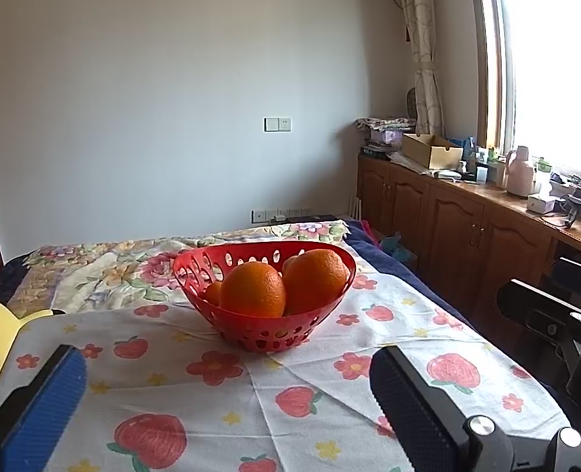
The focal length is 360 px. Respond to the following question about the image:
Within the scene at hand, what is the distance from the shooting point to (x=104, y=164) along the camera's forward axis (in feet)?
6.290

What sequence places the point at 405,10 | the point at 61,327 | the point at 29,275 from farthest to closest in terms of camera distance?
the point at 405,10 → the point at 29,275 → the point at 61,327

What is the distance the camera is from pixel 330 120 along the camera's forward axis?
2.304 m

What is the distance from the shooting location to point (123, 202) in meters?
2.041

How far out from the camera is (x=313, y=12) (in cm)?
200.1

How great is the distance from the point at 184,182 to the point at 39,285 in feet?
4.181

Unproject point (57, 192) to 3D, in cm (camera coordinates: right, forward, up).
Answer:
(-140.7, 186.2, 28.4)

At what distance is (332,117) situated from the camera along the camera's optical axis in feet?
7.555

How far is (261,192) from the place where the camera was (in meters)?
2.329

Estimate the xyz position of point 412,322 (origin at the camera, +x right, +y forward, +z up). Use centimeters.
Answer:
(19.4, 53.3, -13.1)

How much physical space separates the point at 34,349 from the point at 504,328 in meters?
1.657

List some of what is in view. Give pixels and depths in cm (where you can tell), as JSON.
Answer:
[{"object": "smaller orange fruit", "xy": [213, 293]}, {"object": "red perforated basket", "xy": [267, 336], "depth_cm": 41.0}]

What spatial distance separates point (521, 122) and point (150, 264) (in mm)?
2074

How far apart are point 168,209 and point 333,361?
1928mm

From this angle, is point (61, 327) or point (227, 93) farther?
point (227, 93)

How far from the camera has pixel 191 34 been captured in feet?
5.965

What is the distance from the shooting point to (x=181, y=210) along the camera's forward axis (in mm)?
2192

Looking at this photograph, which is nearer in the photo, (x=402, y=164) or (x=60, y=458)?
(x=60, y=458)
